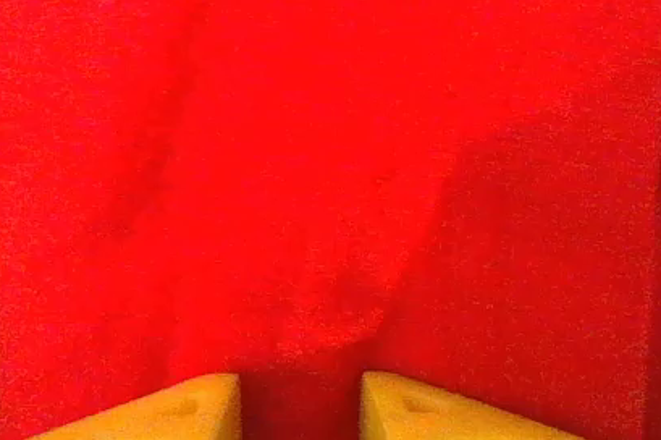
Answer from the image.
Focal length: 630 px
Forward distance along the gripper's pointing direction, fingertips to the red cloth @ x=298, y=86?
Roughly 2.6 centimetres ahead of the tips.
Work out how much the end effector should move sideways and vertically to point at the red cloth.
Move 0.1 centimetres to the left and 4.0 centimetres up.
